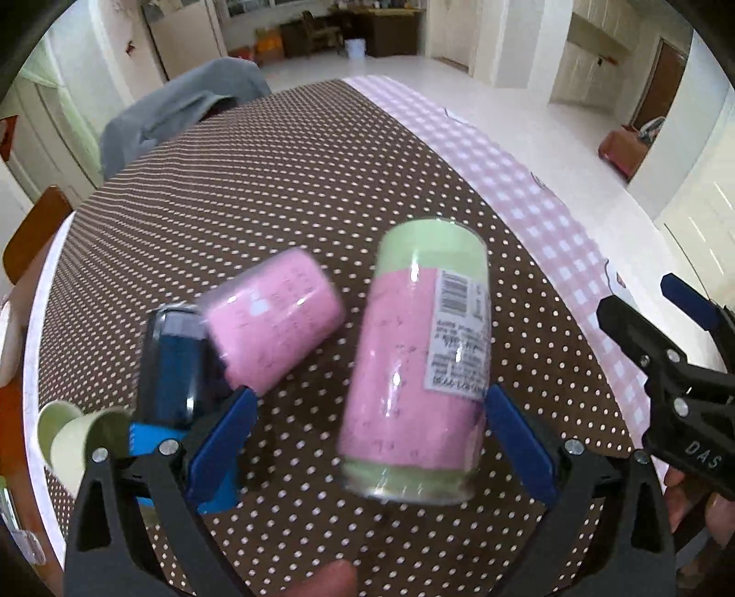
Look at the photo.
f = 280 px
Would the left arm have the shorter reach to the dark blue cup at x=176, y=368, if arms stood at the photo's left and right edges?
yes
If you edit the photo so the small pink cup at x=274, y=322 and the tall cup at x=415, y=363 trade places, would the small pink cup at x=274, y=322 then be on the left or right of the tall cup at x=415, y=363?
right
